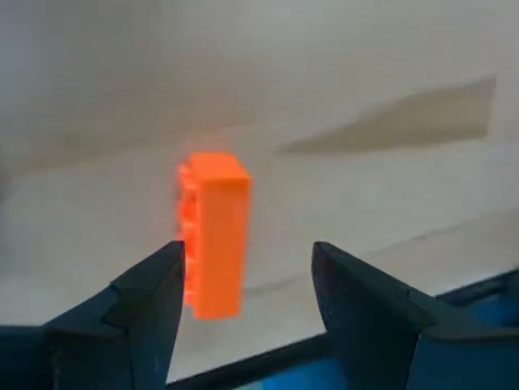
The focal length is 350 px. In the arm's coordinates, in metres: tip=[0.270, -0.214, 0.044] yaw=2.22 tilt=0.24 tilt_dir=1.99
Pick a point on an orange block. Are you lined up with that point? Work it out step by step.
Orange block: pixel (216, 230)
Going straight down, the gripper lands at: (239, 234)
Error right in the image ≈ -0.008 m
Error up in the image ≈ 0.002 m
Image right, in the arm's axes = (cos(yaw), sin(yaw)) = (cos(2.22), sin(2.22)) = (-0.605, 0.797)
Image up, in the arm's axes = (-sin(yaw), cos(yaw)) = (-0.797, -0.605)
Move = error right × image right + error up × image up = -0.008 × (-0.605, 0.797) + 0.002 × (-0.797, -0.605) = (0.003, -0.008) m
Goal = tip + move = (0.270, -0.214) + (0.003, -0.008) = (0.273, -0.222) m
Distance to move = √(0.003² + (-0.008)²) = 0.009 m
Lined up (within 0.02 m)? 0.009 < 0.02, so yes
